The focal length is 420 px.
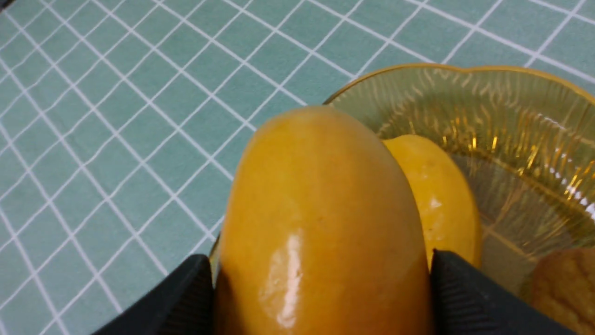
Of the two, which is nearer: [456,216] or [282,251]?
[282,251]

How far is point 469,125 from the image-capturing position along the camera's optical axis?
0.266 metres

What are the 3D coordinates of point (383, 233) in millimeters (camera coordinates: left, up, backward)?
(-18, -14, -98)

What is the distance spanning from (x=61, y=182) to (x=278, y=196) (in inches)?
13.31

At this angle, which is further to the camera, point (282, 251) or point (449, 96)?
point (449, 96)

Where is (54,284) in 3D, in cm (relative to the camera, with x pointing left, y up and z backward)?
(19.2, -8.3, -32.4)

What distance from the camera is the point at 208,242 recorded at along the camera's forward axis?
302 millimetres

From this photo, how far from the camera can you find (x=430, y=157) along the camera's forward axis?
0.794 feet

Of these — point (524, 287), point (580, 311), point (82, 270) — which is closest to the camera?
point (580, 311)

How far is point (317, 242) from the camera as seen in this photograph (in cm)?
9.3

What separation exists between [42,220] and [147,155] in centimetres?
10.4

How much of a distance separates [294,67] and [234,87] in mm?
55

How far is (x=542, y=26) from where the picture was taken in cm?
30.0

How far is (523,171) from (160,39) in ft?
1.131

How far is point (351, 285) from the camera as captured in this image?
0.297 feet

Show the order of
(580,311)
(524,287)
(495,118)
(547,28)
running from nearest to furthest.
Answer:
(580,311), (524,287), (495,118), (547,28)

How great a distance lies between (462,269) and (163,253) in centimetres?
25.4

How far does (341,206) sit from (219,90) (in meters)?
0.291

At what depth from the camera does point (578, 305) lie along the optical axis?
181 mm

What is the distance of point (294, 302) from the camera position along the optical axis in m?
0.090

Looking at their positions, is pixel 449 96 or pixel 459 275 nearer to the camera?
pixel 459 275

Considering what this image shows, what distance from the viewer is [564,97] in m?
0.234

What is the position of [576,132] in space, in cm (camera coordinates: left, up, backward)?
(-14.7, 2.3, -23.0)
